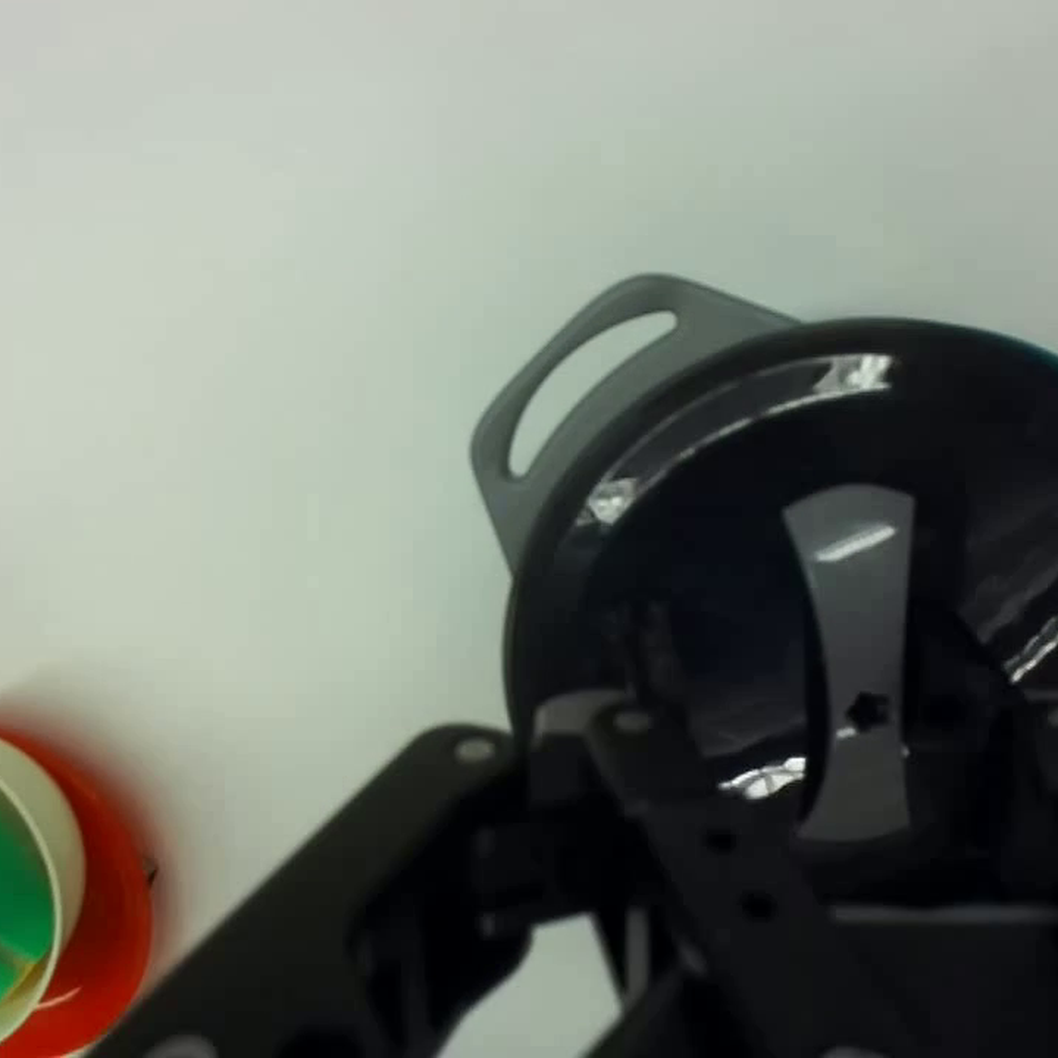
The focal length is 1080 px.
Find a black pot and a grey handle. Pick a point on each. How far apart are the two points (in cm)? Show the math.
Black pot: at (770, 416), depth ≈ 15.7 cm
Grey handle: at (717, 321), depth ≈ 24.7 cm
Offset across the image ≈ 3.2 cm
Depth offset = 24.7 - 15.7 = 9.0 cm
Total distance = √(offset across the image² + depth offset²) = √(3.2² + 9.0²) = 9.6 cm
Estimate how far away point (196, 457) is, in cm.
26.4
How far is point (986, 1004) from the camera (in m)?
0.086
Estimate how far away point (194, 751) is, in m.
0.279
